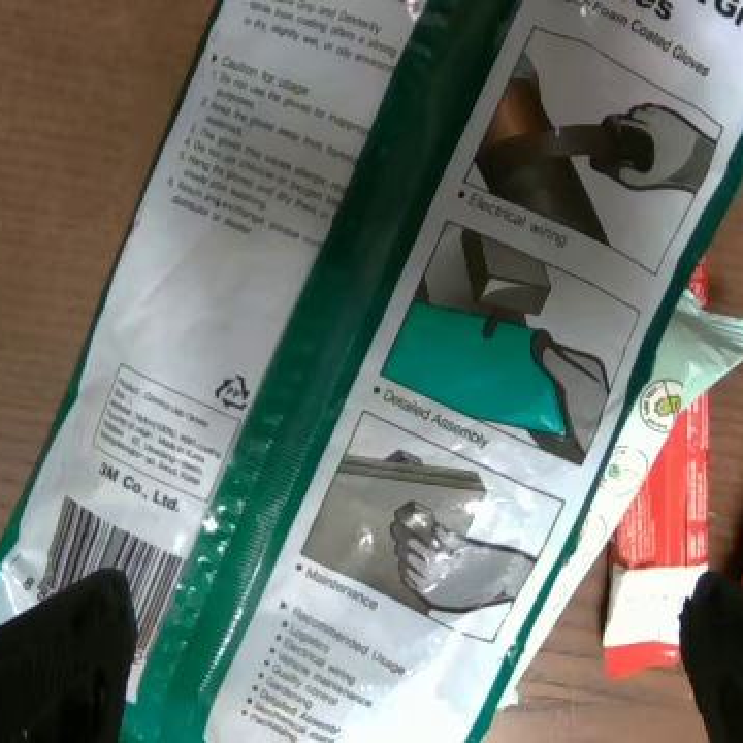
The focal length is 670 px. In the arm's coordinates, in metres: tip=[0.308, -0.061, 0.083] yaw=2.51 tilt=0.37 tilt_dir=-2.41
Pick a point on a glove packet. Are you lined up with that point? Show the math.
Glove packet: pixel (420, 310)
Spot straight below the gripper: (377, 500)
Offset right in the picture ≈ 0.010 m
Offset up in the picture ≈ 0.043 m
Picture right, in the arm's axes = (cos(yaw), sin(yaw)) = (cos(2.51), sin(2.51)) = (-0.807, 0.590)
Picture up, in the arm's axes = (-sin(yaw), cos(yaw)) = (-0.590, -0.807)
Move = offset right × picture right + offset up × picture up = 0.010 × (-0.807, 0.590) + 0.043 × (-0.590, -0.807) = (-0.033, -0.029) m
New position = tip + move = (0.308, -0.061) + (-0.033, -0.029) = (0.275, -0.090) m
Distance to move = √((-0.033)² + (-0.029)²) = 0.044 m
Lined up (within 0.02 m)? 0.044 ≥ 0.02, so no
